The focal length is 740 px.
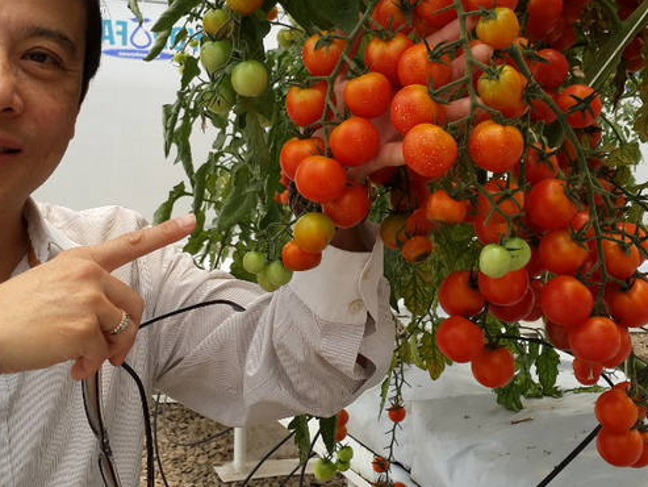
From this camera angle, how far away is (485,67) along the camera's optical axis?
43 centimetres

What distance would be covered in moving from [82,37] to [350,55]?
0.48 m

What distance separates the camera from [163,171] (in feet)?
10.9

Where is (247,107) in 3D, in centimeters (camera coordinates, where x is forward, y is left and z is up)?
(52, 5, 10)

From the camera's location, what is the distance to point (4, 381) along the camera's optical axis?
89 cm

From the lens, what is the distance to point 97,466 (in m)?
0.97

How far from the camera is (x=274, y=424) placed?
3.14 m

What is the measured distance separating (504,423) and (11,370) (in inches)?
33.3

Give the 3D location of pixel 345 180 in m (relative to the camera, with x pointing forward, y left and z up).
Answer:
(0.48, -0.01, 0.04)

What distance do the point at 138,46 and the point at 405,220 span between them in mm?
2966

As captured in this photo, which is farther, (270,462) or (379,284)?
(270,462)

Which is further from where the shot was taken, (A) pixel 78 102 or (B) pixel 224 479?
(B) pixel 224 479

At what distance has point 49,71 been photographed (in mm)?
819

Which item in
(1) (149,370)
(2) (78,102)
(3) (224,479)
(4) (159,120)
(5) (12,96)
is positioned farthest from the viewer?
(4) (159,120)

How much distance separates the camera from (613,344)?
0.53 meters

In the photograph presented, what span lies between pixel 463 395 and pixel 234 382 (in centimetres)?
55

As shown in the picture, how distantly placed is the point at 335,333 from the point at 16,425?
0.41m

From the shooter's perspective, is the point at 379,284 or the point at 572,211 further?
the point at 379,284

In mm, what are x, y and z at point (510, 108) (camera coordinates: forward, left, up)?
(442, -113, 81)

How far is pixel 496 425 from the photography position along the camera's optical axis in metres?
1.23

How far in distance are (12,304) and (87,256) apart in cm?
9

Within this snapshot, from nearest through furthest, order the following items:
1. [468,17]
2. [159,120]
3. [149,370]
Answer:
[468,17] → [149,370] → [159,120]

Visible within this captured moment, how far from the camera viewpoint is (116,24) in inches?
127
